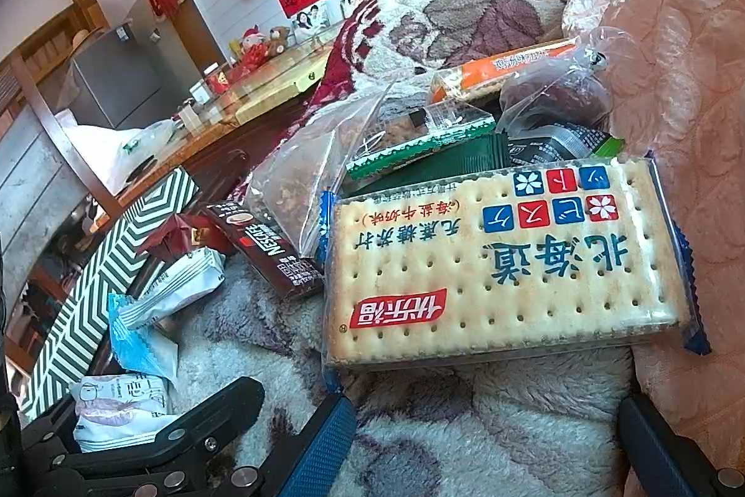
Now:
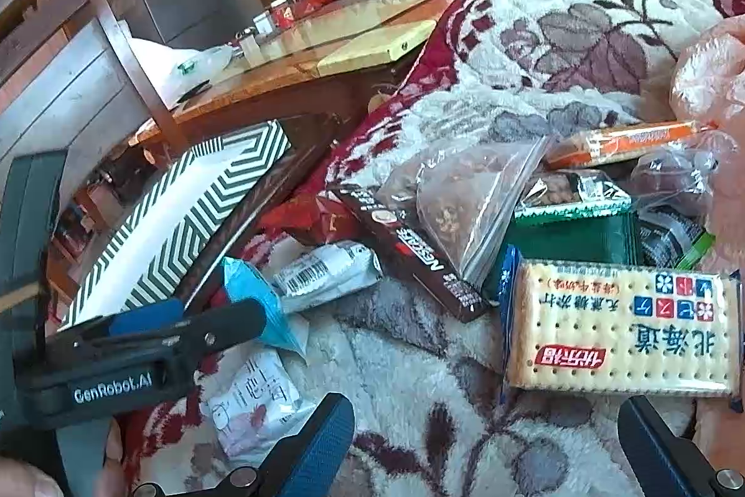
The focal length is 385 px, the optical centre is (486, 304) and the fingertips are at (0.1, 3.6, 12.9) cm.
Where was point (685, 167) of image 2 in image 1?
[559, 66]
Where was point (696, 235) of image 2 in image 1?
[596, 142]
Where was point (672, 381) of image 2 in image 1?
[566, 319]
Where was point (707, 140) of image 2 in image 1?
[588, 38]
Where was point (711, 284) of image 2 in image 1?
[606, 170]
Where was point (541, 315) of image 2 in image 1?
[358, 263]
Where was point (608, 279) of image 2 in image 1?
[443, 196]
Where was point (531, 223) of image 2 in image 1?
[367, 173]
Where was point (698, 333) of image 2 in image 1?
[595, 240]
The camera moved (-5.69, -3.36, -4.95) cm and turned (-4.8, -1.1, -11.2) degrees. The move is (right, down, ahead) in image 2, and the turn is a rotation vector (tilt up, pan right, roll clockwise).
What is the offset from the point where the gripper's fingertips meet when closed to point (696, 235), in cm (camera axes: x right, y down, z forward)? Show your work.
Same point in image 1: (596, 142)
Lens distortion: large, but it mostly cancels out here
Without the rotation = (596, 142) rotated by (4.8, 1.1, 11.2) degrees = (642, 128)
Disparity in y = 128 - 235 = -107 px
Pixels from centre = 128 - 304 = -176 px
Depth = (focal length · move down - pixels from centre · move ahead) / disparity = (385 · (-3.36) - (-176) · (-4.95)) / (-107) = (-1293.6 - 871.2) / (-107) = -2164.8 / (-107) = 20.2 cm
Right of the camera ≈ 12.5 cm
Down from the camera ≈ -4.1 cm
From the fingertips = (right, down, depth) - fingertips = (12.5, -4.1, 20.2) - (0.1, 3.6, 12.9) = (12.4, -7.7, 7.3) cm
Is that point where the fingertips would close? no
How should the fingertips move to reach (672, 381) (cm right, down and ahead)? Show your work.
Same point in image 1: (566, 319)
Lens distortion: too large to triangulate
Estimated depth ≈ 14.8 cm
Right of the camera ≈ 7.9 cm
Down from the camera ≈ 3.3 cm
From the fingertips = (right, down, depth) - fingertips = (7.9, 3.3, 14.8) - (0.1, 3.6, 12.9) = (7.8, -0.3, 1.9) cm
Is that point where the fingertips would close? no
